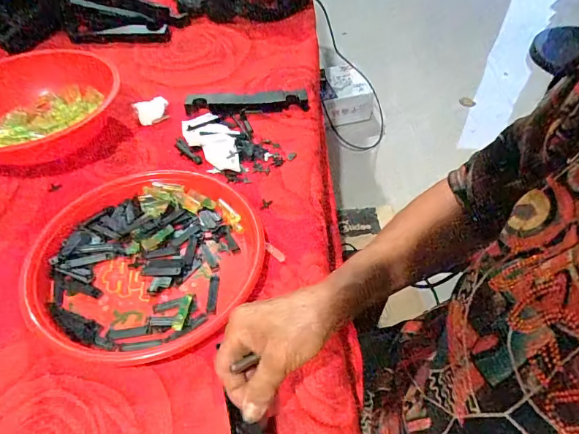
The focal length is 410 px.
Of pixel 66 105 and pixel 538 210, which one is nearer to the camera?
pixel 538 210

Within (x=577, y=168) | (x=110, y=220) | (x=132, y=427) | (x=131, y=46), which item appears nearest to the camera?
(x=577, y=168)

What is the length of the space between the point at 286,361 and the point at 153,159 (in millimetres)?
406

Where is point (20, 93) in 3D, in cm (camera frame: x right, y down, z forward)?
(-43.1, -19.8, 66.1)

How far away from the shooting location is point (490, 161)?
1.139 feet

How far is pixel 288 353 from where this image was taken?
0.30m

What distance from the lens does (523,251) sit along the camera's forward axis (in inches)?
9.55

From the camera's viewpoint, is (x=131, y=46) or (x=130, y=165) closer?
(x=130, y=165)

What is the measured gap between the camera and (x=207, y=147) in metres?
0.60

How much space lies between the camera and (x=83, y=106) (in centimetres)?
65.3

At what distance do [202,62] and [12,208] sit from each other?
0.44 meters

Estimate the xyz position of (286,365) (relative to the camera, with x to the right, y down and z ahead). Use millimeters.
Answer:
(-2, 108, 299)

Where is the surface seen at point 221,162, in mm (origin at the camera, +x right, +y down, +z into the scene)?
(-96, -78, 589)

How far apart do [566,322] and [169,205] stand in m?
0.43

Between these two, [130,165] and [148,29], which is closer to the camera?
[130,165]

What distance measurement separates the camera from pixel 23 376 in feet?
1.28

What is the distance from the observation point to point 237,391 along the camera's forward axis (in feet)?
1.04

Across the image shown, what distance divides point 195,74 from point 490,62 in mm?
1623

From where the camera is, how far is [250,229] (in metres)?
0.50

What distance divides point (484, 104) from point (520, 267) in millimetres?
1633

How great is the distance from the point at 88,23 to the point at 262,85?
0.40 metres

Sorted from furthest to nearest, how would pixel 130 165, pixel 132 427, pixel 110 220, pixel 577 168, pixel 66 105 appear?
pixel 66 105
pixel 130 165
pixel 110 220
pixel 132 427
pixel 577 168

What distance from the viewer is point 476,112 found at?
1.68 m
